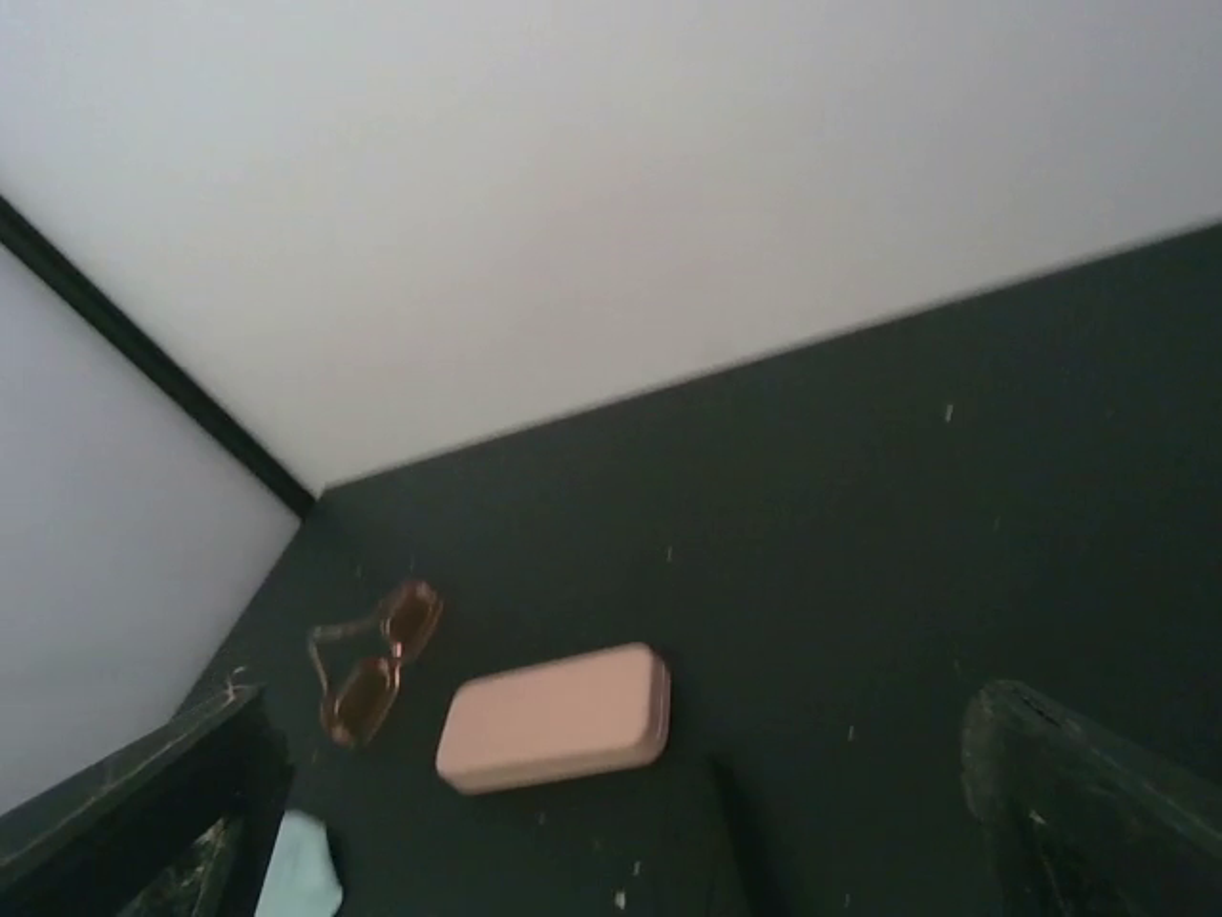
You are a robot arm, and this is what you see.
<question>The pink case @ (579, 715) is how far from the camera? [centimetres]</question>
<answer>46.8 cm</answer>
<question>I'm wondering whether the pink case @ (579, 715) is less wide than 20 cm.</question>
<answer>Yes</answer>
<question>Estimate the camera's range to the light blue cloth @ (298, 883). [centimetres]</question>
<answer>51.9 cm</answer>
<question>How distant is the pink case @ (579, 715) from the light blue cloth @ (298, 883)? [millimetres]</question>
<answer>247 mm</answer>
